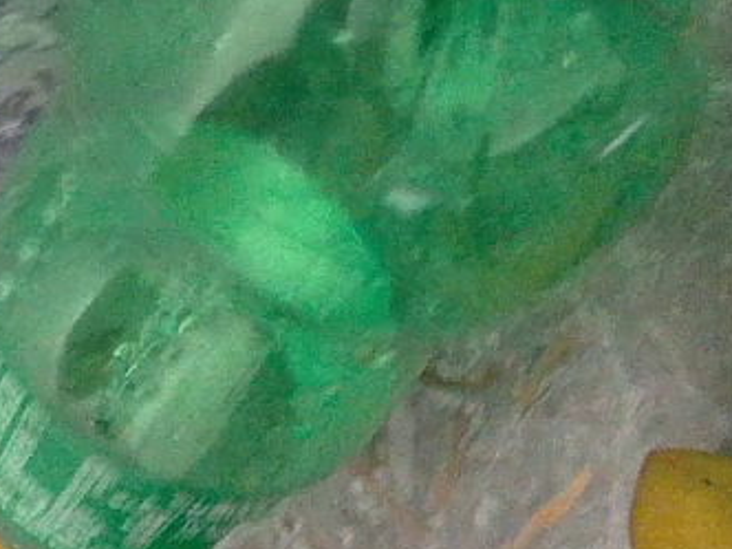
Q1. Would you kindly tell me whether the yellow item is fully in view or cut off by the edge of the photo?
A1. It is cut off by the edge of the photo.

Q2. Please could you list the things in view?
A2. Green bottle, yellow object, mottled grey surface

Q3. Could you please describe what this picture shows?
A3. A blurry close-up shows a translucent green plastic object, which looks like a bottle, on a mottled grey surface, with part of something yellow at the lower right.

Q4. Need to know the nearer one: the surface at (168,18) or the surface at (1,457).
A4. surface at (168,18)

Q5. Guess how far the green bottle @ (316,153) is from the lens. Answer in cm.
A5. 7.1

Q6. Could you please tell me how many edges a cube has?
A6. Twelve edges

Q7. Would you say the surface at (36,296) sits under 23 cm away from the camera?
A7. Yes.

